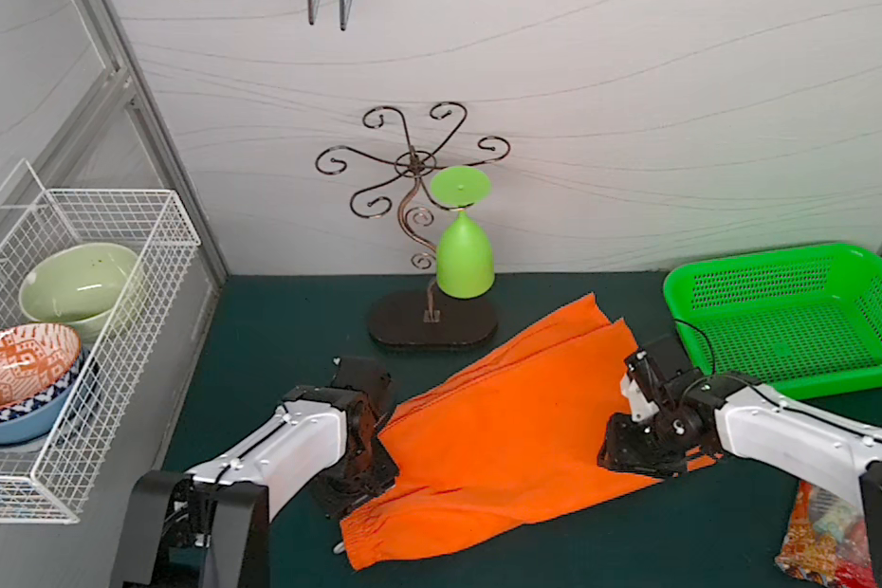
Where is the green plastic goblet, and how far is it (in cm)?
(466, 267), 94.0 cm
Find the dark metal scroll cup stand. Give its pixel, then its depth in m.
(432, 319), 1.150 m
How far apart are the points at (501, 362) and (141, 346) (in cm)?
51.6
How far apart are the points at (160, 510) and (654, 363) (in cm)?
49.4
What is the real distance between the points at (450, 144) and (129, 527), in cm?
63.8
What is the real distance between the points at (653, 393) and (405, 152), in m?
0.465
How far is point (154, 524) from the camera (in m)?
0.481
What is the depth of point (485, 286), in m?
0.976
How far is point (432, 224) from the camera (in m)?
0.999
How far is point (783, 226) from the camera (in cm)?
119.5
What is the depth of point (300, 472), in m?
0.587
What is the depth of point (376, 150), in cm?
93.8
